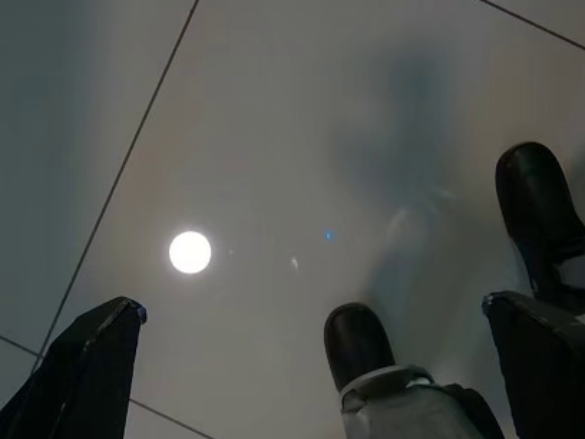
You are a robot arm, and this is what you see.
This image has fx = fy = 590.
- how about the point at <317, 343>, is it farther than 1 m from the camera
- No
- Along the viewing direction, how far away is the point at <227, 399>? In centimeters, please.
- 69.2 cm
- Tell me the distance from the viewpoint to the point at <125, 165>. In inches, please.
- 26.9 in
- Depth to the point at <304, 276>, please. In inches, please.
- 27.1 in
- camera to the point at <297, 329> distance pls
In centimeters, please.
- 69.1 cm
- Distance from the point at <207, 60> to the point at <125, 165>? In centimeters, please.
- 15.6 cm
